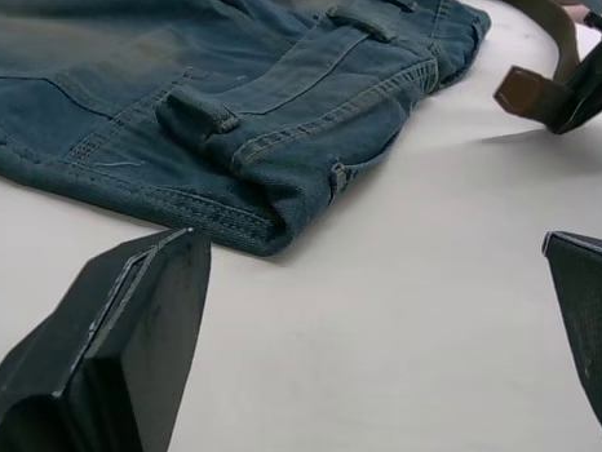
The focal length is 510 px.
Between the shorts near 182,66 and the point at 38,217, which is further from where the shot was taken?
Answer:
the shorts near 182,66
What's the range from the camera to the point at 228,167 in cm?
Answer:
Looks like 26 cm.
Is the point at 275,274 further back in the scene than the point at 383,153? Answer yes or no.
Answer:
No
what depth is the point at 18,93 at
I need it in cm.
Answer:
It's roughly 28 cm from the lens.
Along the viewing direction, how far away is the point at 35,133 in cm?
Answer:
Somewhere near 27 cm.
